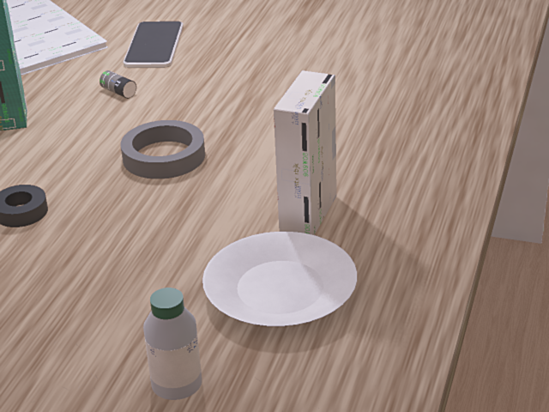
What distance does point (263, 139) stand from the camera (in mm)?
1433

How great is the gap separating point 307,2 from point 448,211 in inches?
24.73

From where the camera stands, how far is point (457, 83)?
60.53 inches

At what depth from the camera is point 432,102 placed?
1.496 meters

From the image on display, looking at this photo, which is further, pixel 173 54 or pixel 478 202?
pixel 173 54

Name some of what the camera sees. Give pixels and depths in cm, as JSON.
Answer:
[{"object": "plate", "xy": [280, 278], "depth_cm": 118.1}, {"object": "bottle", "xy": [171, 346], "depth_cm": 100.3}]

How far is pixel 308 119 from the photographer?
3.798ft

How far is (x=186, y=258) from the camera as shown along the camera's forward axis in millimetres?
1224

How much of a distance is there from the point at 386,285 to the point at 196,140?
1.147ft

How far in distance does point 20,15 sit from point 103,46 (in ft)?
0.596

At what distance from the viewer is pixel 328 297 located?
1.142 m

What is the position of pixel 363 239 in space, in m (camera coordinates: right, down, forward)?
(0.099, 0.038, 1.240)

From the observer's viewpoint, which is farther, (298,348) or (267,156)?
(267,156)

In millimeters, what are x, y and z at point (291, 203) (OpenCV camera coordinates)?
(18, -2, 1226)

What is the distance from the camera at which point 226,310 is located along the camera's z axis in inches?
44.04

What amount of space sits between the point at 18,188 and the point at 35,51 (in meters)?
0.393

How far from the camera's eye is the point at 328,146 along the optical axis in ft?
4.094

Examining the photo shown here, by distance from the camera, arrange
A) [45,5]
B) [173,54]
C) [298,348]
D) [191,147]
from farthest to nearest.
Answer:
[45,5] → [173,54] → [191,147] → [298,348]
